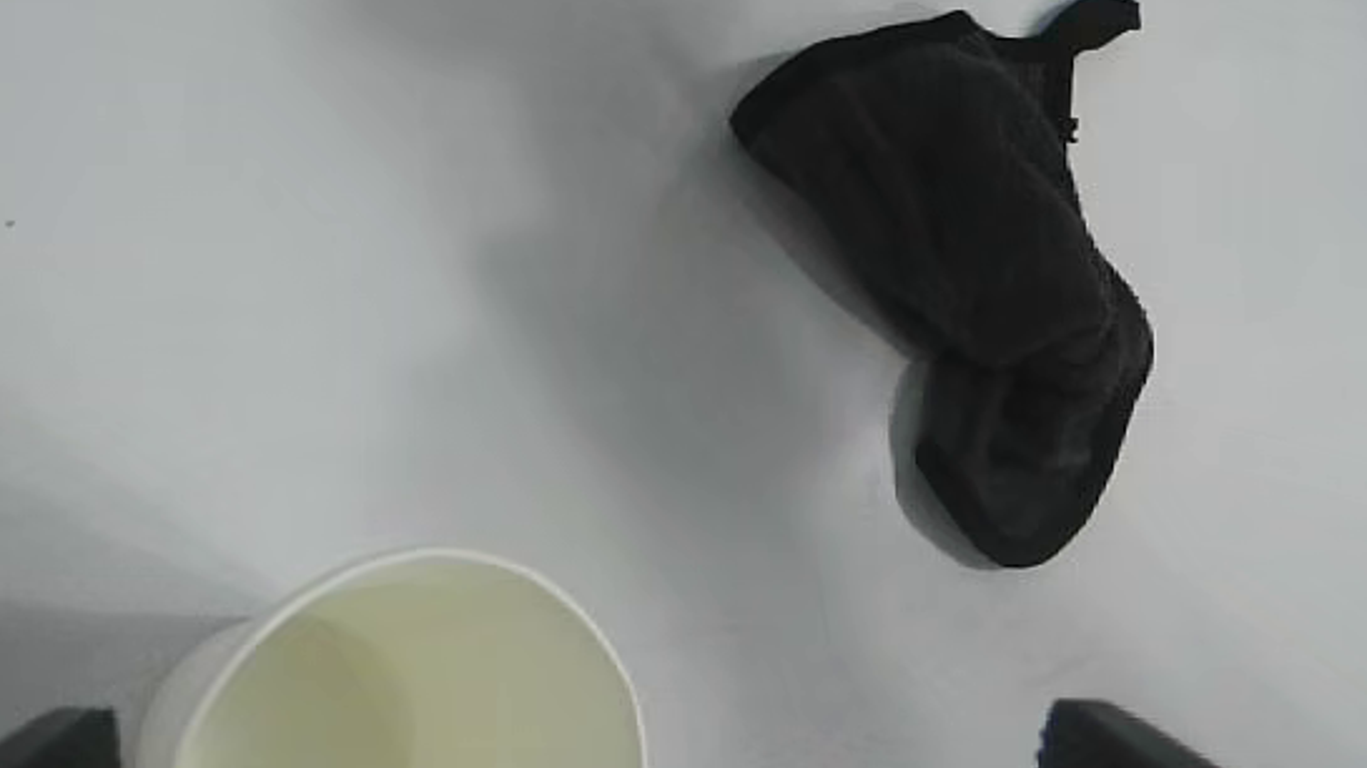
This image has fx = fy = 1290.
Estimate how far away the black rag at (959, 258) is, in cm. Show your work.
Actual size ≈ 13.6 cm
Opposite edges: (930, 20), (996, 561)
Size in pixels = √((996 - 930)² + (561 - 20)²) = 545 px
Depth = focal length × actual size / size in pixels = 1290 × 13.6 / 545 = 32.2 cm
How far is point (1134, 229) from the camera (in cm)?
37.2
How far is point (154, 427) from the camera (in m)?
0.234
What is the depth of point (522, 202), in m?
0.276
